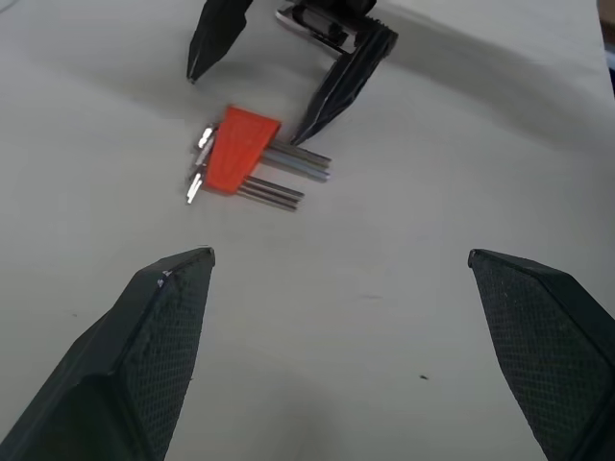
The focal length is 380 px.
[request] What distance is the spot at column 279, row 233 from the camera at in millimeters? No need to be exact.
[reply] approx. 172 millimeters
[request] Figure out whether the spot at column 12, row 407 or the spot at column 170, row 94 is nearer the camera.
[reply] the spot at column 12, row 407
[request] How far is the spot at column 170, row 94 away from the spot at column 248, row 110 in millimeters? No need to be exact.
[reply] approx. 42 millimeters
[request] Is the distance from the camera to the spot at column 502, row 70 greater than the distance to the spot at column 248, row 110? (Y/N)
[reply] Y
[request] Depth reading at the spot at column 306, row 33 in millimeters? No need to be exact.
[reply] approx. 246 millimeters
